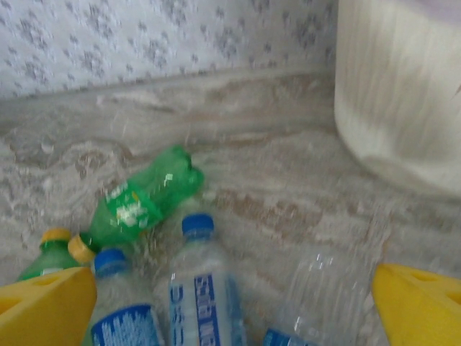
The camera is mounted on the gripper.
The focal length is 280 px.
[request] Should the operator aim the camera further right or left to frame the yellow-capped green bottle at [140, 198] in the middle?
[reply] left
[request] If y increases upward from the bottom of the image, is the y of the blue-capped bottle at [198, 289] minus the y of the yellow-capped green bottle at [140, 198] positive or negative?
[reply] negative
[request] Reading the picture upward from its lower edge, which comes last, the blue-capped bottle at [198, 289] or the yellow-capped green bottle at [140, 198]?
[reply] the yellow-capped green bottle
